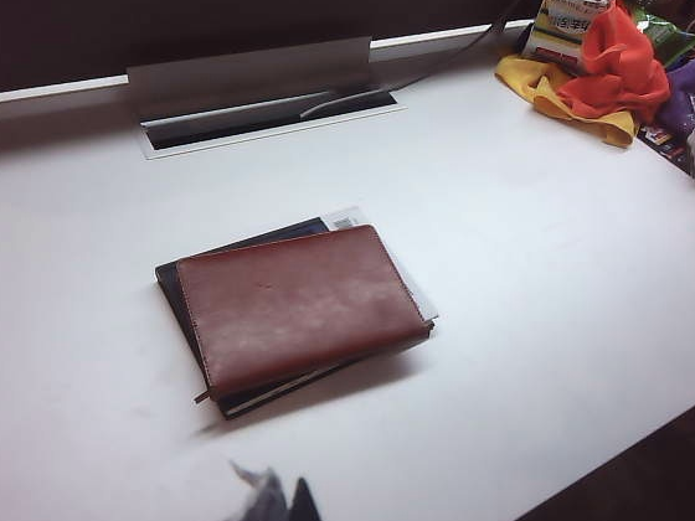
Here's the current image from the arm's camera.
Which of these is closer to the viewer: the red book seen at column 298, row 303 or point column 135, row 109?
the red book seen at column 298, row 303
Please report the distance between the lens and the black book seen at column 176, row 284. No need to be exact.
566mm
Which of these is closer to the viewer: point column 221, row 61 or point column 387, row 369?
point column 387, row 369
